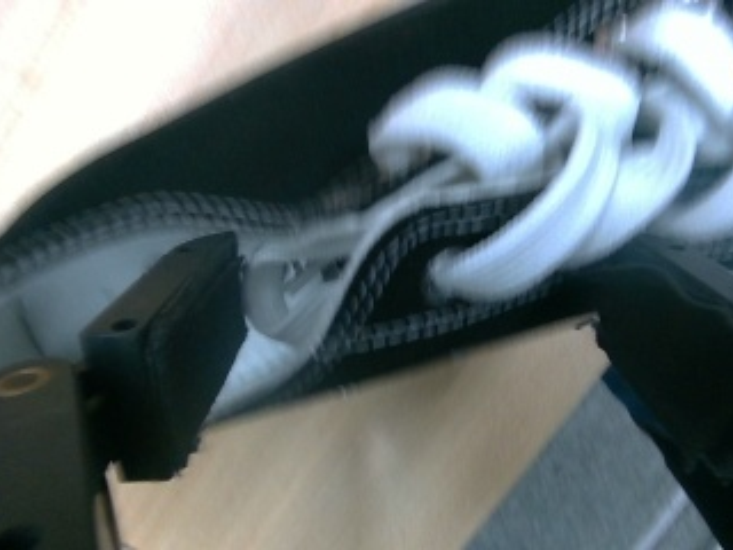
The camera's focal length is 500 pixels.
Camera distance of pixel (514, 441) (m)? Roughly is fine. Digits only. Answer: 0.15
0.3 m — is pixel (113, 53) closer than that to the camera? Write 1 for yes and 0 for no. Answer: 1
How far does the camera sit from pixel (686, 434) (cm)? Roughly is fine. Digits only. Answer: 7
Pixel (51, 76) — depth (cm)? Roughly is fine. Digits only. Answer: 14
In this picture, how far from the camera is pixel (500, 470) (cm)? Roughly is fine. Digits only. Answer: 15
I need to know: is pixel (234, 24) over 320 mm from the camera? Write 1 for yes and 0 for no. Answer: 0
